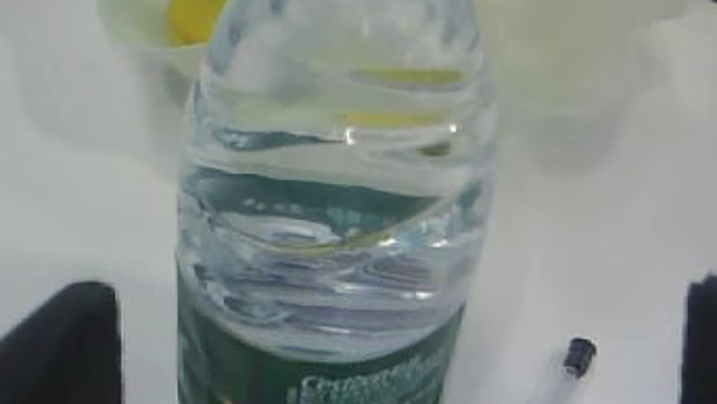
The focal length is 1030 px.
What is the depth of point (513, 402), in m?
0.28
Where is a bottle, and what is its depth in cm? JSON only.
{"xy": [337, 130], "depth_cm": 16.3}
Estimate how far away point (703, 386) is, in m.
0.11
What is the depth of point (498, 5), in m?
0.42
